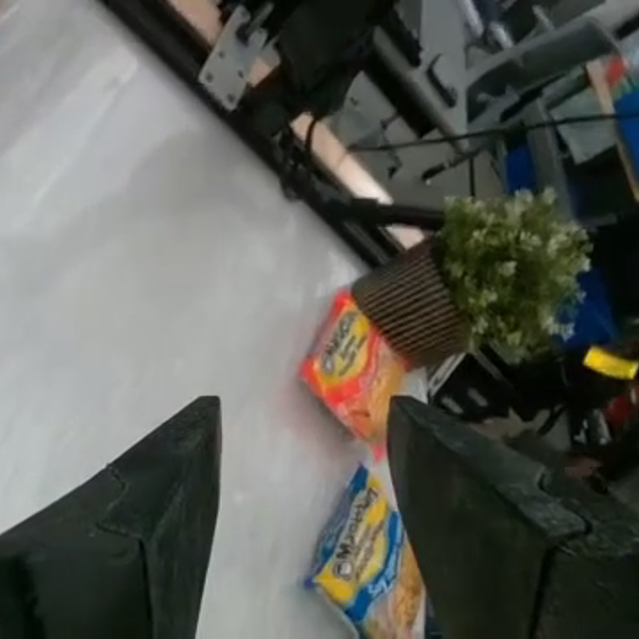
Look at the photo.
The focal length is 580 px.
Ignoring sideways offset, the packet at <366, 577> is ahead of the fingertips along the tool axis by 26.5 cm.
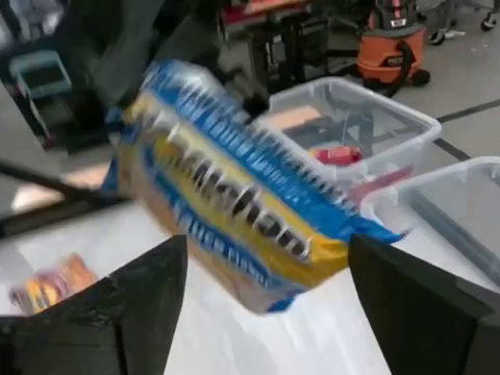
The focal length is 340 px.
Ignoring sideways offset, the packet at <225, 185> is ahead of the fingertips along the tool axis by 2.2 cm.
